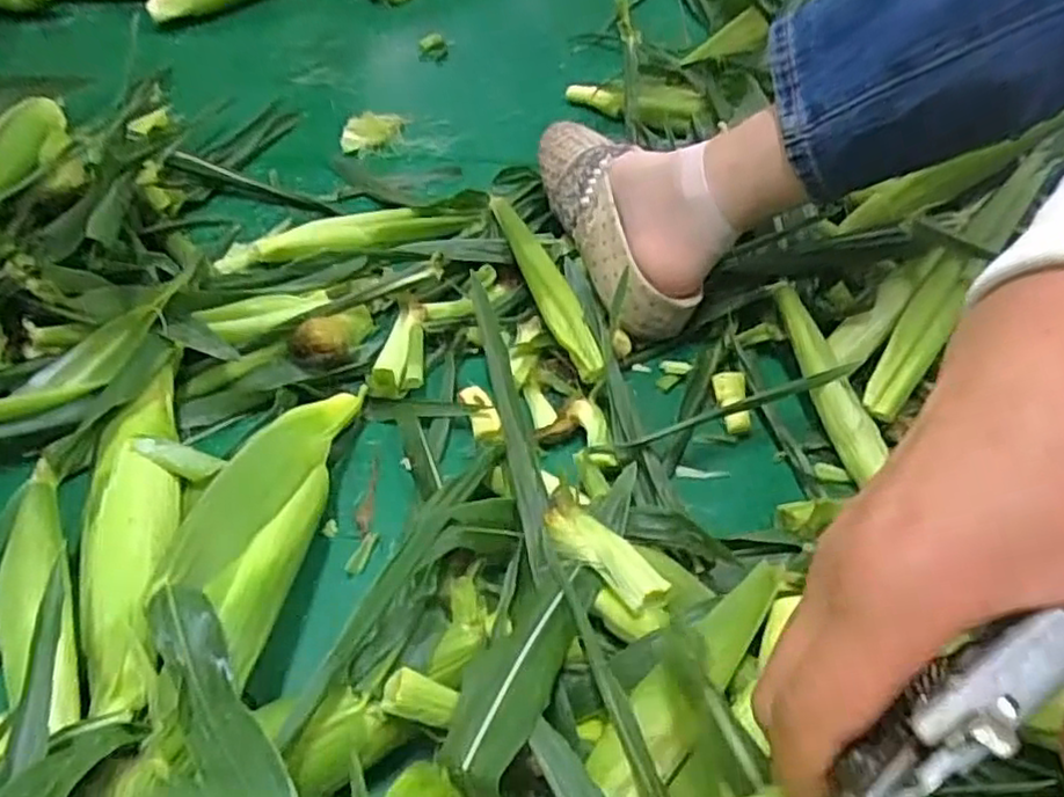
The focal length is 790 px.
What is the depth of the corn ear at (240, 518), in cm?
47.8
